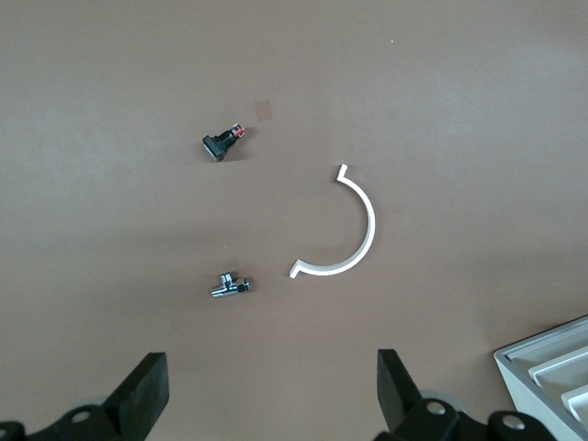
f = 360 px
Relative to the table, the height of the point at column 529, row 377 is 9cm.
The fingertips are 41cm off the table.
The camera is 56cm above the table.
